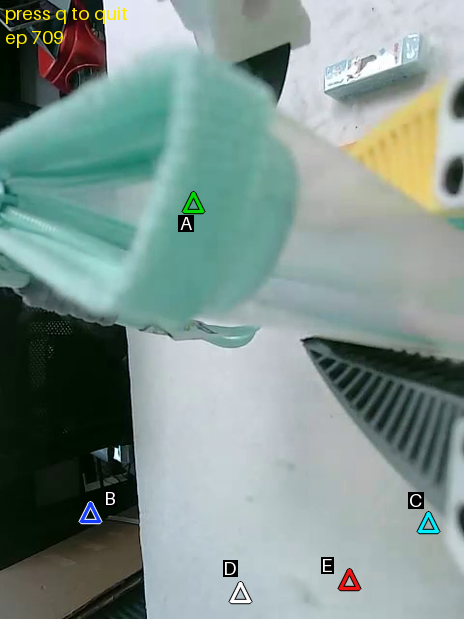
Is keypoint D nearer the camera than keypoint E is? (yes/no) no
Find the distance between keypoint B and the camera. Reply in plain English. About 138.4 centimetres.
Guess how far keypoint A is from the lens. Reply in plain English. I'd estimate 5.7 centimetres.
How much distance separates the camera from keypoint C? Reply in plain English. 23.1 centimetres or so.
